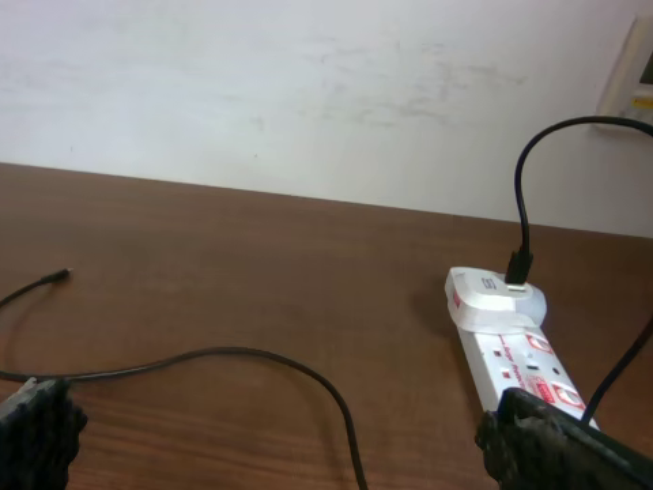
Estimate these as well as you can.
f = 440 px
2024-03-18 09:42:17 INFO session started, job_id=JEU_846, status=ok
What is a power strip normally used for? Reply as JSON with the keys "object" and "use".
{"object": "power strip", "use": "supplying mains power to several plugged-in devices from one wall socket"}
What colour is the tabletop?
The tabletop is brown.
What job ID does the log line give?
The job ID is JEU_846.
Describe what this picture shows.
A white power strip with an adapter plugged into it lies on a brown surface by a pale wall, with black cables around it and dark gripper fingers at the bottom edge.
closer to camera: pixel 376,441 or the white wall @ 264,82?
pixel 376,441
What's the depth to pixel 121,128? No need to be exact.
23 inches
